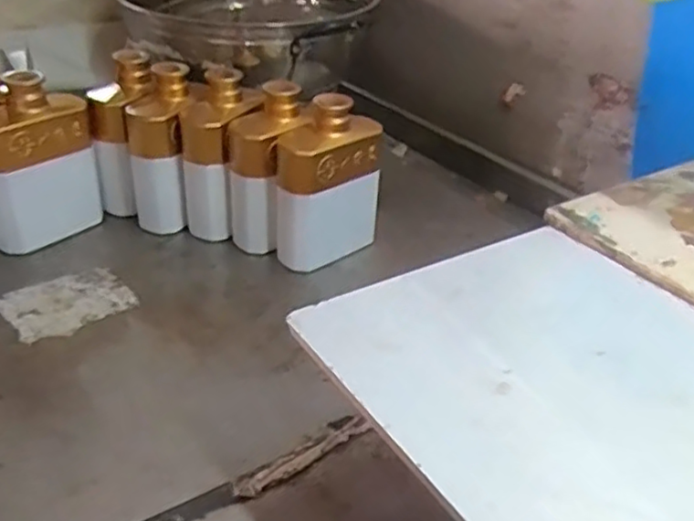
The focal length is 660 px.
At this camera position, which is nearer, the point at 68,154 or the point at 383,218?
the point at 68,154

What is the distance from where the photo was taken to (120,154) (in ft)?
2.21

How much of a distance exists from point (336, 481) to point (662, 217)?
0.32 m

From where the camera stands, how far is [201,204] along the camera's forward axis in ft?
2.21

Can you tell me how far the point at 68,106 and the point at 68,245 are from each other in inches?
5.51

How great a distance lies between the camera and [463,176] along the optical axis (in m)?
0.86

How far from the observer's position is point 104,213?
70.4cm

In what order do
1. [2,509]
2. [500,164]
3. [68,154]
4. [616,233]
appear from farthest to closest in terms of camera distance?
[500,164]
[68,154]
[616,233]
[2,509]

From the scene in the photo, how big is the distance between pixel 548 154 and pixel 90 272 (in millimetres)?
521

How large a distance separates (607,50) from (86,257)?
22.15 inches

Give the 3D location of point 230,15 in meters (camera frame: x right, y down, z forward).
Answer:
(-0.148, -0.311, 0.839)

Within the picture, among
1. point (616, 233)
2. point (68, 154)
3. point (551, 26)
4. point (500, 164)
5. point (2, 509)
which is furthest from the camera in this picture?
point (500, 164)

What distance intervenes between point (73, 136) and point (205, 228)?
0.15 m

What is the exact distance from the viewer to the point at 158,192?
0.67 m

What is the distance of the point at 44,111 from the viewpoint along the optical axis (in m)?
0.61

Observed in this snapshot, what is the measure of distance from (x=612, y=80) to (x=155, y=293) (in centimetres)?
50.2

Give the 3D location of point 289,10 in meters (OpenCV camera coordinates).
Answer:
(-0.075, -0.326, 0.861)

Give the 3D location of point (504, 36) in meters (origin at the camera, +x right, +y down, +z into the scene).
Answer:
(0.181, -0.257, 0.756)

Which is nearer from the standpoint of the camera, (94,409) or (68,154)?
(94,409)

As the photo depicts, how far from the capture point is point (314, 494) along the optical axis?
1.460 feet

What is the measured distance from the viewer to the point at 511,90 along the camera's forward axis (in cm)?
78.2

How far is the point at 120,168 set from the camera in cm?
67.9

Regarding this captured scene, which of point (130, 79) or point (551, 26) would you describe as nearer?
point (130, 79)
